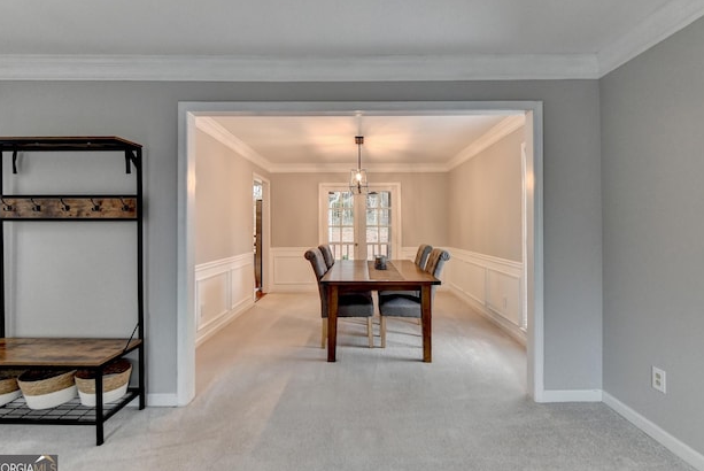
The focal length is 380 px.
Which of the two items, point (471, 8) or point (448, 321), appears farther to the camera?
point (448, 321)

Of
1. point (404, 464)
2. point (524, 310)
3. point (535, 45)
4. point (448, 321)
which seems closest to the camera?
point (404, 464)

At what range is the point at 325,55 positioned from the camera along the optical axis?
2462 mm

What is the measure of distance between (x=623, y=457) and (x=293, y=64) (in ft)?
9.58

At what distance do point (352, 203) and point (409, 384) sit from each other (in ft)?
14.6

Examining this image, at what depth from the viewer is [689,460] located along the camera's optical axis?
73.0 inches

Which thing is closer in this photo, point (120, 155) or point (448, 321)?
point (120, 155)

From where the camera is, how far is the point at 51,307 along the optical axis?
2.52 meters

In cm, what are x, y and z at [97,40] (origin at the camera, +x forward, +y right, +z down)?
(226, -153, -117)

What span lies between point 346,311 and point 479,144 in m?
2.94

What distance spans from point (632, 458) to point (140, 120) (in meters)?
3.44

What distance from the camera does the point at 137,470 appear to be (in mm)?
1841

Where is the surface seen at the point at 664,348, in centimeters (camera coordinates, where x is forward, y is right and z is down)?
(201, 166, 60)

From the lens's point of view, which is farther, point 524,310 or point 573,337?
point 524,310

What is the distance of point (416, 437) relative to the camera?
83.2 inches

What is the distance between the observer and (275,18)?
6.69ft

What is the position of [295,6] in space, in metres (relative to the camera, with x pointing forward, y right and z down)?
(1.92, -0.29, -1.17)

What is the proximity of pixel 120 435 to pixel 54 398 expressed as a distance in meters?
0.44

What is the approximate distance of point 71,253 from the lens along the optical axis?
2511 mm

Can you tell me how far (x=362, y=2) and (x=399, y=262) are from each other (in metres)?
3.33

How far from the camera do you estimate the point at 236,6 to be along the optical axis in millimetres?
1930

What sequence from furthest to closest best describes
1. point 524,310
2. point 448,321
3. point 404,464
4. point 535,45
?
1. point 448,321
2. point 524,310
3. point 535,45
4. point 404,464

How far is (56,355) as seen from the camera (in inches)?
84.8
